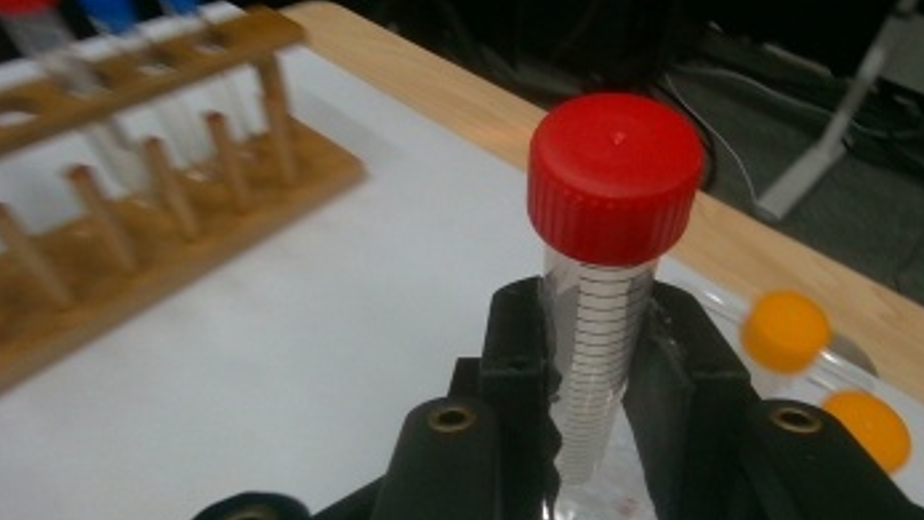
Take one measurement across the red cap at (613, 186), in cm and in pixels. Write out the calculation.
True size ≈ 1.9 cm
Edges: (608, 265), (621, 95)
Size in the image = √((621 − 608)² + (265 − 95)²) = 170 px
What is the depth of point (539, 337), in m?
0.079
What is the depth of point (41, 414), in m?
0.240
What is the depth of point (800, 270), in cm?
37.1
